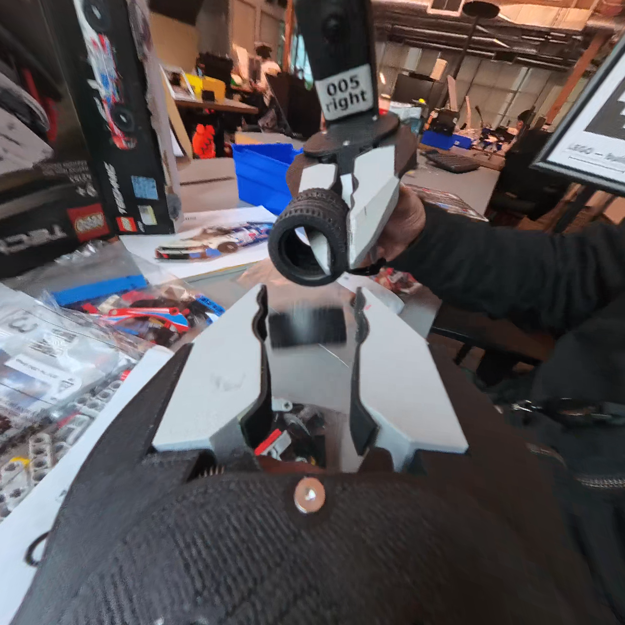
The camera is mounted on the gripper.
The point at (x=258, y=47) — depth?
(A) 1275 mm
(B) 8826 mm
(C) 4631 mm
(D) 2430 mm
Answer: (C)
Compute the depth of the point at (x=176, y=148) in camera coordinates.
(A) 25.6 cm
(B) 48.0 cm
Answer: (B)
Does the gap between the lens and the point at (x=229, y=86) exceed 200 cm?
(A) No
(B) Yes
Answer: (B)
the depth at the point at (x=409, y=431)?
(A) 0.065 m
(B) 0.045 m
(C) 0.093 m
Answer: (A)
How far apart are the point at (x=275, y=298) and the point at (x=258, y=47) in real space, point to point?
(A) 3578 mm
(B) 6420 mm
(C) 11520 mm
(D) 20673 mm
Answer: (B)
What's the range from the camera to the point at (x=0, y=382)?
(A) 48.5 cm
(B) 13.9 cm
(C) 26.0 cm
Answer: (B)
